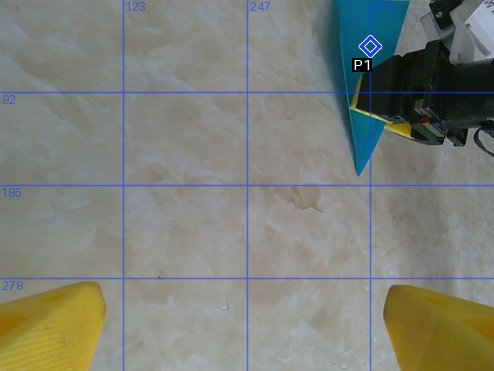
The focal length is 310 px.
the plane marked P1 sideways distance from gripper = 14.2 cm right
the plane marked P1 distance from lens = 33.9 cm
